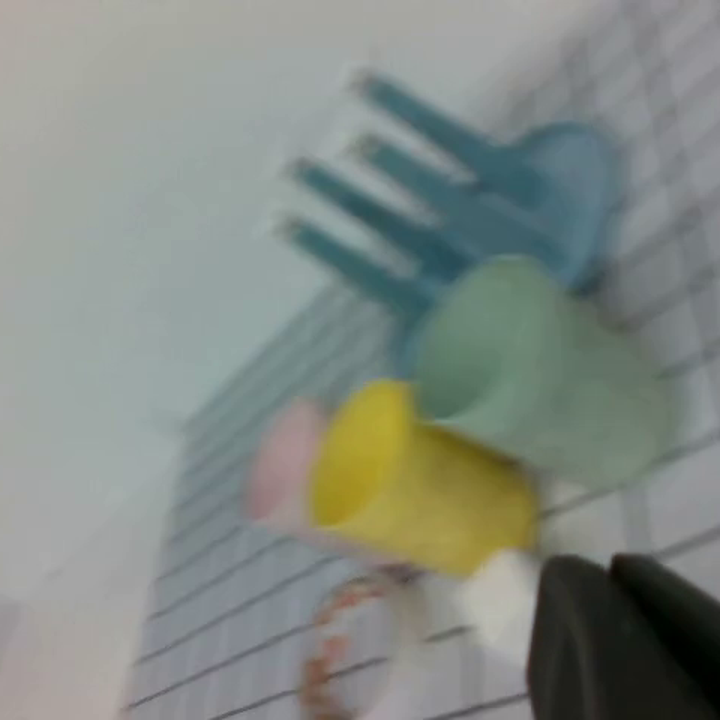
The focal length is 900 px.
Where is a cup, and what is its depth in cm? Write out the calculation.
Pixel: (521, 371)
Endpoints: (517, 457), (580, 301)
Span in the image = √((580 - 517)² + (457 - 301)²) = 168 px
True span ≈ 6.4 cm
Depth = focal length × true span / span in the image = 900 × 6.4 / 168 = 34.3 cm
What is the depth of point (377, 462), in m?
0.40
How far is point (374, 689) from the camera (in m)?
0.43
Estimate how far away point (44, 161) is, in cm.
74.3
